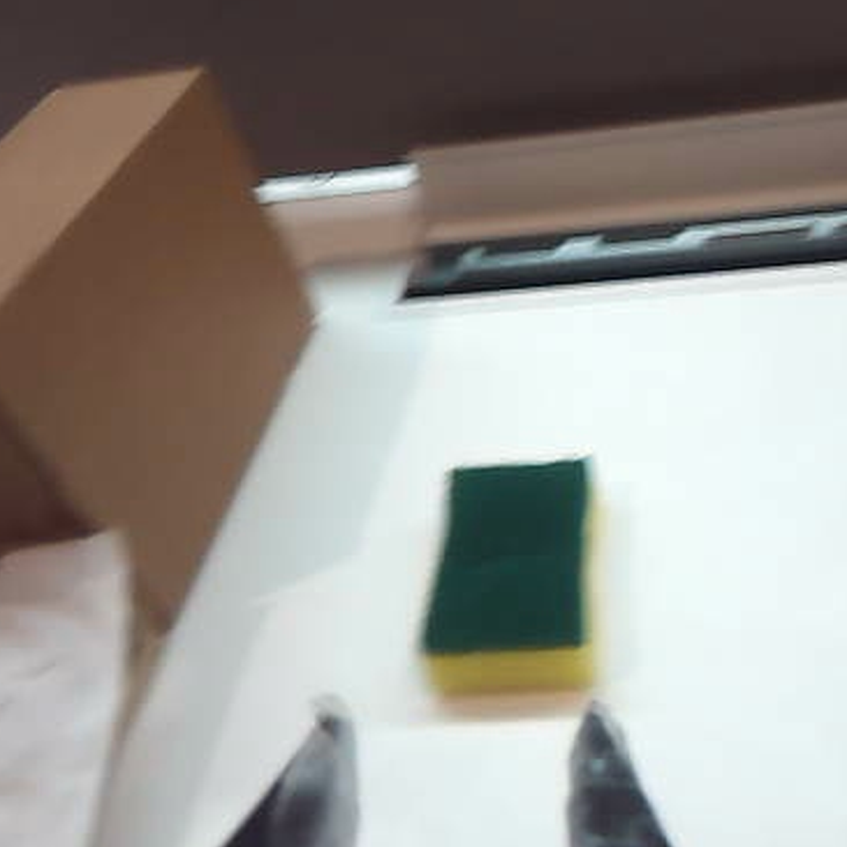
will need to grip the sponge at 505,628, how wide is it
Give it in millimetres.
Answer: 66 millimetres
